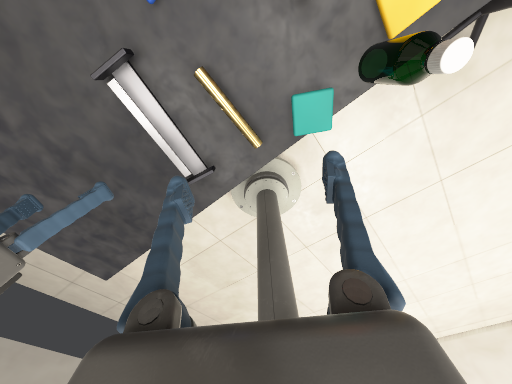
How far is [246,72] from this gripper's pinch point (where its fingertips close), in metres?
0.213

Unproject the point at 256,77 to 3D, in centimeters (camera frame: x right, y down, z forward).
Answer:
(0.1, -18.5, 29.7)

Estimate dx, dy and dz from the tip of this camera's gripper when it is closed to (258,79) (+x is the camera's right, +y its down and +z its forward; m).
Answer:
(0.005, -0.169, 0.122)

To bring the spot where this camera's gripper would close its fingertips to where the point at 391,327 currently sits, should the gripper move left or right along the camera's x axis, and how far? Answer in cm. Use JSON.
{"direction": "right", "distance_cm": 3.5}

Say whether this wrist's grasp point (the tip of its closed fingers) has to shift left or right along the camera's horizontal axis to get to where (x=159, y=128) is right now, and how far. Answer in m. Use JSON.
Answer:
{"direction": "left", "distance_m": 0.173}

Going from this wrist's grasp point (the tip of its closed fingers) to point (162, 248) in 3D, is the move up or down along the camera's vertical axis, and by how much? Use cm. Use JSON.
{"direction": "down", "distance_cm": 4.5}

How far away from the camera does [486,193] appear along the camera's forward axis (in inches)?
58.58

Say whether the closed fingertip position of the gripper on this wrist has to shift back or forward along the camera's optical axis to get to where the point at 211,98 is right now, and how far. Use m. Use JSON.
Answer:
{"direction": "forward", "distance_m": 0.137}

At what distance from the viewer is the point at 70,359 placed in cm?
330.7

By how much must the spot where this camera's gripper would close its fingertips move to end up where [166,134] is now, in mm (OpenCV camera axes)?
(-163, -92, 161)

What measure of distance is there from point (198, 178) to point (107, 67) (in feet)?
0.679

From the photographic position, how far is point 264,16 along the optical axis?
25.8 centimetres

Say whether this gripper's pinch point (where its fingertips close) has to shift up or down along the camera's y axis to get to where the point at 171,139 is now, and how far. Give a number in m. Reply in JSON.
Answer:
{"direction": "up", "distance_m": 0.084}

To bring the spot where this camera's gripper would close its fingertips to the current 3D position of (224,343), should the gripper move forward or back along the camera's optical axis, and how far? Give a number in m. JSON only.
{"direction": "back", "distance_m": 0.127}

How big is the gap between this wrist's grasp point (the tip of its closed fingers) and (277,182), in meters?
1.097

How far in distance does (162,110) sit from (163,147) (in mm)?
64

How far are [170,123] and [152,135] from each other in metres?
0.040

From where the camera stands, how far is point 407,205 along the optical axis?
154.9 centimetres

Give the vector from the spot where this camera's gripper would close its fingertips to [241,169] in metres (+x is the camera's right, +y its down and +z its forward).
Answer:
(-0.029, -0.034, 0.208)

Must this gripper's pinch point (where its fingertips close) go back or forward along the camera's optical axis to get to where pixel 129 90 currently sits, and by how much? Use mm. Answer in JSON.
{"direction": "forward", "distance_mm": 123}
